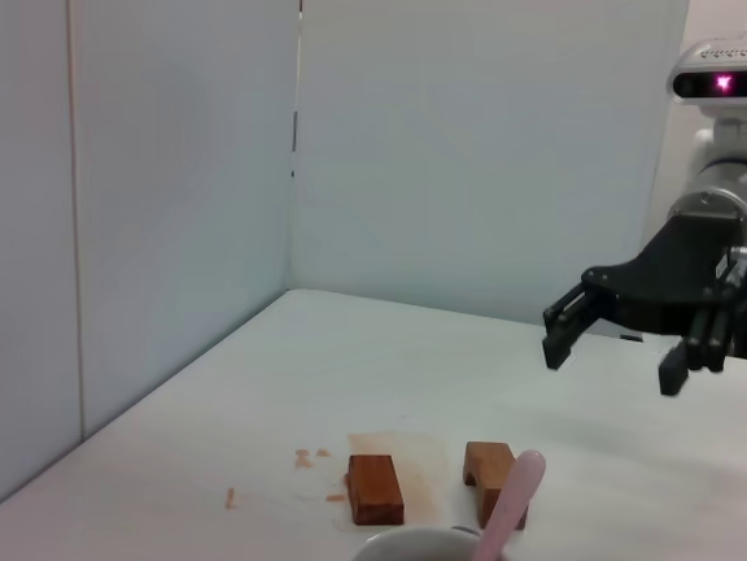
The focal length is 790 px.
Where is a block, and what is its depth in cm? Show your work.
Pixel: (374, 492)
Endpoints: (348, 490), (400, 490)
Size in pixels = 400 − 348 = 52 px
True size ≈ 3.4 cm
Distance = focal length × true size / size in pixels = 790 × 3.4 / 52 = 51.7 cm
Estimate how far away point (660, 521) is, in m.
0.531
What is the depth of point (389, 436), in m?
0.613
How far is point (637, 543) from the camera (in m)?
0.506
